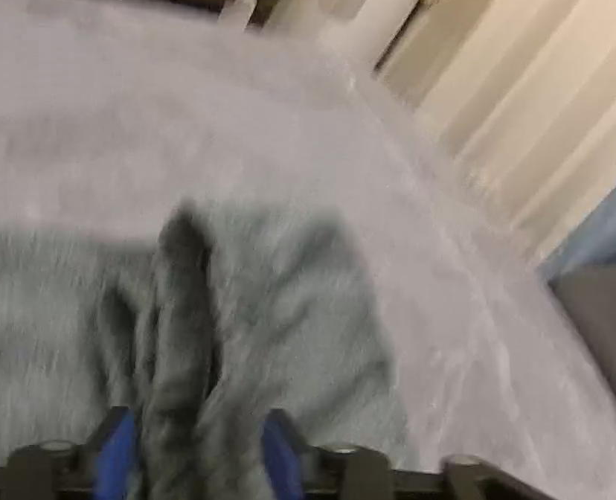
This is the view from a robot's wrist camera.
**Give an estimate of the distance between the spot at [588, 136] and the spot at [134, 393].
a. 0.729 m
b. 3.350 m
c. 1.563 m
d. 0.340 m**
c.

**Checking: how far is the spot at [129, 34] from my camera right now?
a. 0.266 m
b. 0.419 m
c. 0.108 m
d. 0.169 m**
b.

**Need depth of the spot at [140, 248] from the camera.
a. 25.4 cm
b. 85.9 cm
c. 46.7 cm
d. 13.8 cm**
a.

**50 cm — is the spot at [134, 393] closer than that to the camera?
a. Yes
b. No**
a.

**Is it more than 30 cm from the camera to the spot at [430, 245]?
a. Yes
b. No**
a.

